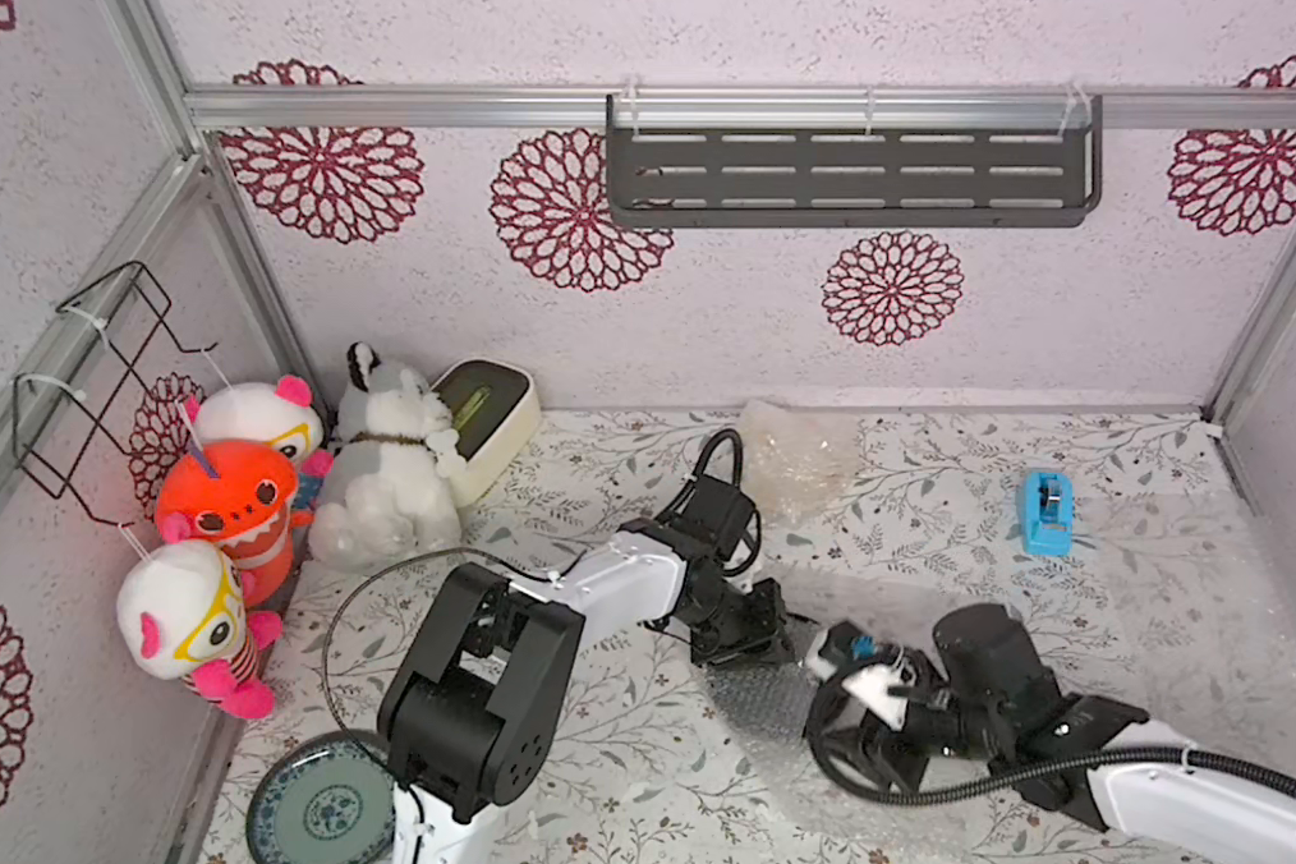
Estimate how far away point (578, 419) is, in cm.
123.5
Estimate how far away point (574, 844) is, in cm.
88.7
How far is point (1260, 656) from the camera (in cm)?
101.3
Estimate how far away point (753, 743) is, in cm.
91.9
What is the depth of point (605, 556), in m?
0.712
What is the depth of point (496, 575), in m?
0.606
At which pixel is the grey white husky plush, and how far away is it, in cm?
(390, 497), 100.3 cm
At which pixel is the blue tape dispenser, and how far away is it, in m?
(1049, 501), 1.104 m
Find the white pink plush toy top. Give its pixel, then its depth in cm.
(283, 413), 96.0 cm
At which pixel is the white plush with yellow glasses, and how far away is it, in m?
(184, 615), 0.819 m
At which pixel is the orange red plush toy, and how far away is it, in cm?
(233, 497), 90.7 cm
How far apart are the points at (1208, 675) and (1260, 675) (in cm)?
5.6
